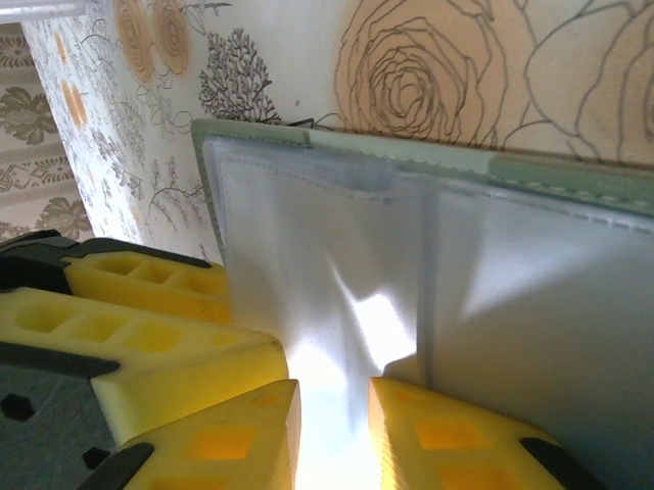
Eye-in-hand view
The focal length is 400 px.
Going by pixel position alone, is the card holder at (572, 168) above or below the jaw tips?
above
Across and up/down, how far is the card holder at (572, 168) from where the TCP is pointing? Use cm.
right by 3.1 cm, then up by 5.9 cm
